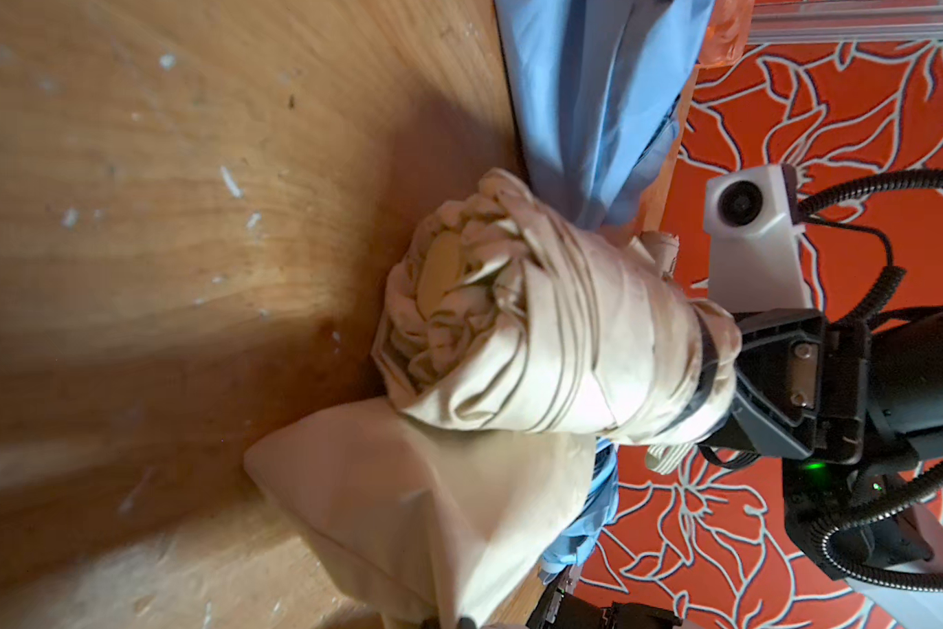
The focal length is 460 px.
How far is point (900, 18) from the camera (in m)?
0.610
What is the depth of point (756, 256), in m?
0.249
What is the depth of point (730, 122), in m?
0.721
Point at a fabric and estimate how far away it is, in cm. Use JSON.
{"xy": [539, 330], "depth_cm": 10.9}
